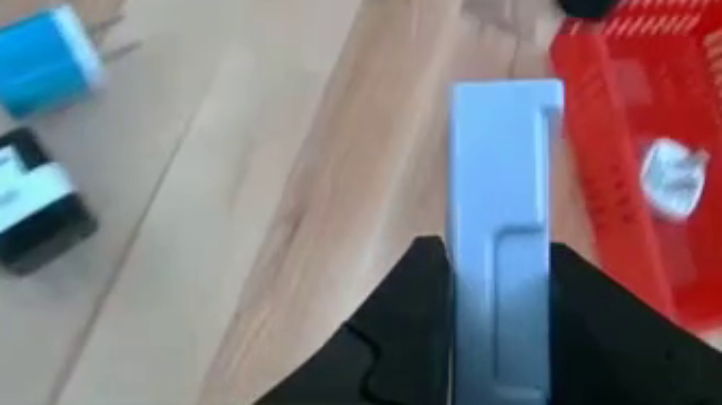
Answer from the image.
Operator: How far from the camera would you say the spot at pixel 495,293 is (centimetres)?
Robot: 9.1 cm
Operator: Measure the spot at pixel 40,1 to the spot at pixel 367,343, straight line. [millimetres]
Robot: 261 mm
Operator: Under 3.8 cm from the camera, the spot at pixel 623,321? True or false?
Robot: false
